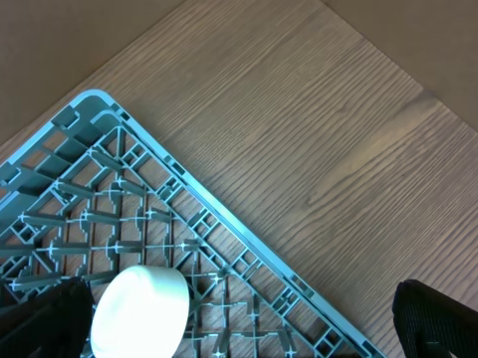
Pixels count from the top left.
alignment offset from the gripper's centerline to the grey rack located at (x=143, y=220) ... 14 cm to the left, 17 cm down
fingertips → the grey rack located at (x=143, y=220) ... 38 cm
